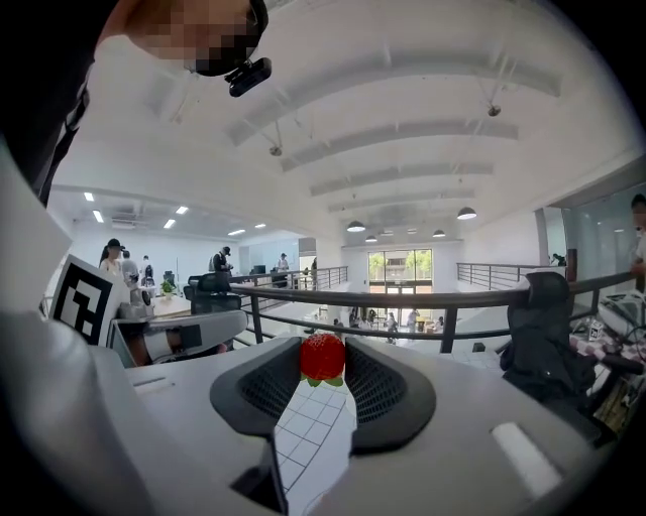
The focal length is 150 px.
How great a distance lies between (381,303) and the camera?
0.771 m

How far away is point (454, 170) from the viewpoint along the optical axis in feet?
9.734

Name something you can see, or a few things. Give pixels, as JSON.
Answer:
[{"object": "table", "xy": [316, 428]}]

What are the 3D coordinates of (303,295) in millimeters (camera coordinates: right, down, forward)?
(-136, 230, 980)

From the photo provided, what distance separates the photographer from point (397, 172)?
3675mm

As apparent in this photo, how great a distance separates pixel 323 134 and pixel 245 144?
5.035 ft

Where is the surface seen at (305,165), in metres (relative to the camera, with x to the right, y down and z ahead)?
(-0.481, -2.448, 3.526)

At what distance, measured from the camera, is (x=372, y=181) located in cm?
400.8

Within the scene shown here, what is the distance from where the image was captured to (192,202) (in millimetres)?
1861

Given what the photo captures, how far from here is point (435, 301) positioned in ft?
2.128

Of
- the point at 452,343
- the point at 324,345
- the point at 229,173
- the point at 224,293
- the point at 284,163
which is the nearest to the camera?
the point at 324,345

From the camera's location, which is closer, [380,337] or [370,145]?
[380,337]

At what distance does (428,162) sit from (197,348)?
16.191 feet

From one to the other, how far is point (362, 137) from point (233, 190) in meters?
2.813

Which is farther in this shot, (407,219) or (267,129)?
(407,219)

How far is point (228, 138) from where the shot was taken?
2.043 meters

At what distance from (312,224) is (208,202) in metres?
3.328

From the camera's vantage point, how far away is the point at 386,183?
414.1 centimetres
